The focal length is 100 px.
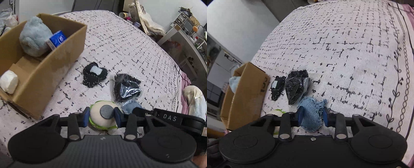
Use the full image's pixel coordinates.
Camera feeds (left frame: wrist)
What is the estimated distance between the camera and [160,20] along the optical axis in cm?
69.8

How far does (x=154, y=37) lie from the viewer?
2.305ft

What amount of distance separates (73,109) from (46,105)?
52 millimetres

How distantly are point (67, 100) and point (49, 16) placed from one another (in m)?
0.210

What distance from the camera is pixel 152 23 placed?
2.073 ft

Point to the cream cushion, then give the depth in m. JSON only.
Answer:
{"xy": [102, 119], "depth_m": 0.134}

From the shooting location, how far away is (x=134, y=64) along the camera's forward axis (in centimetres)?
29.6

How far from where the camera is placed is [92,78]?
20.8 centimetres

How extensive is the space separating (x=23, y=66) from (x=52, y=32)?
0.372 ft

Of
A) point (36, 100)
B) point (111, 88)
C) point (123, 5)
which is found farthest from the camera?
point (123, 5)

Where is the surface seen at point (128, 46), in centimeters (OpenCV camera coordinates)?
(10.3, -15.5, 34.9)

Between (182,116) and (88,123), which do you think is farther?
(88,123)

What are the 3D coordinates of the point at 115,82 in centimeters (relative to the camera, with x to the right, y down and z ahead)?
(2.9, -0.9, 21.9)

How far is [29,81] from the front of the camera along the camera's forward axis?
82 mm

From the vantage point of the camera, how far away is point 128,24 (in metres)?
0.512

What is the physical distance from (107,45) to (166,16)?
0.930m

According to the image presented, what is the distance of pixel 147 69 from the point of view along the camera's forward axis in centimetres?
30.7

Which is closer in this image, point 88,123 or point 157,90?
point 88,123
